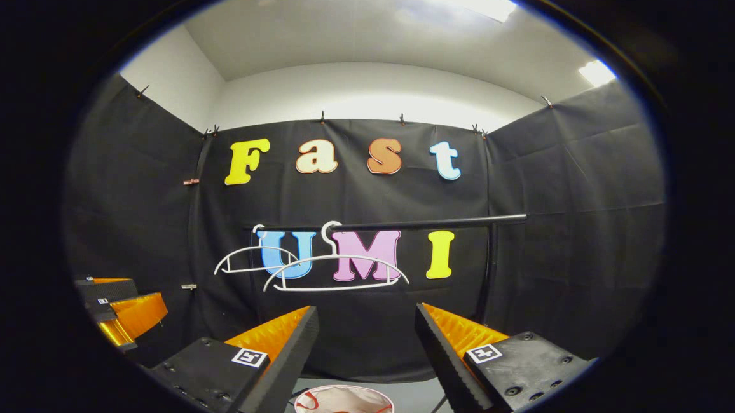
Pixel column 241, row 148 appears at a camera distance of one hundred one centimetres.
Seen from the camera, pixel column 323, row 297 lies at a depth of eighty-nine centimetres.
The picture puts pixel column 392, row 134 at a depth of one hundred twenty centimetres.
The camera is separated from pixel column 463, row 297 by ninety-eight centimetres.
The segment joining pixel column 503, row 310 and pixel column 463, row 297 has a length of twenty-eight centimetres.
